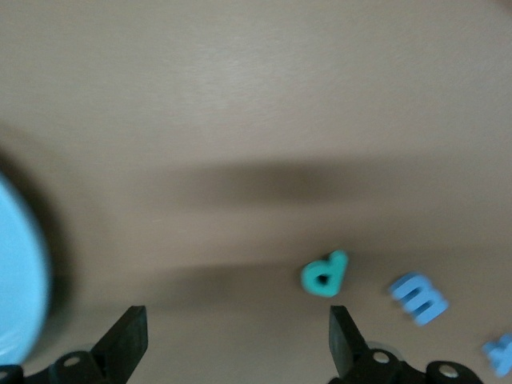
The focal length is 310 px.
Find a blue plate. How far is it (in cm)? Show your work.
Position in the image: (24, 255)
Edges: (25, 202), (25, 358)
Apparent size = 358 − 202 = 156 px
Physical size ≈ 10.4 cm
Distance from the camera = focal length × physical size ÷ apparent size = 310 × 10.4 ÷ 156 = 20.7 cm
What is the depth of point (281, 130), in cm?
19.9
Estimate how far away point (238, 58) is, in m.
0.190
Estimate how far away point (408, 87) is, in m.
0.192
